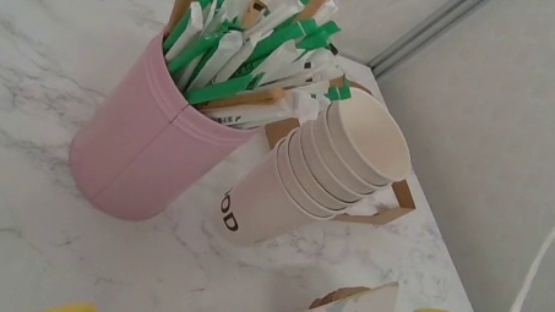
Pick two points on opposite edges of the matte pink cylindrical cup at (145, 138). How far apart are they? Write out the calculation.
True span ≈ 9.4 cm
Edge pixels: (106, 99), (191, 184)
Apparent span = √((191 − 106)² + (184 − 99)²) = 120 px
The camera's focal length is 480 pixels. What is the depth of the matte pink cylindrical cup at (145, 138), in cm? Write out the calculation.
Distance from the camera = focal length × true span / apparent span = 480 × 9.4 / 120 = 37.6 cm
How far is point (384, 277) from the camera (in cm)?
65.5
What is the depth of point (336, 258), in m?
0.60
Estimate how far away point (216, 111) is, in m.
0.32
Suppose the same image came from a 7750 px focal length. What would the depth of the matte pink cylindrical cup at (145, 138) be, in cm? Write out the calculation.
Distance from the camera = focal length × true span / apparent span = 7750 × 9.4 / 120 = 607.1 cm
